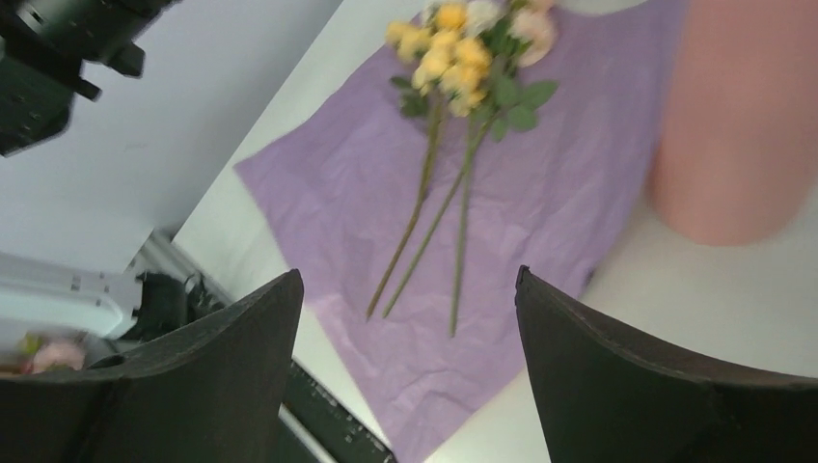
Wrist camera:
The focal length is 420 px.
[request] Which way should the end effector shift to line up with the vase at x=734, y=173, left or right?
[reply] Right.
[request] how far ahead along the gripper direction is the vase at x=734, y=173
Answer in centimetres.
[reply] Around 12.8 centimetres.
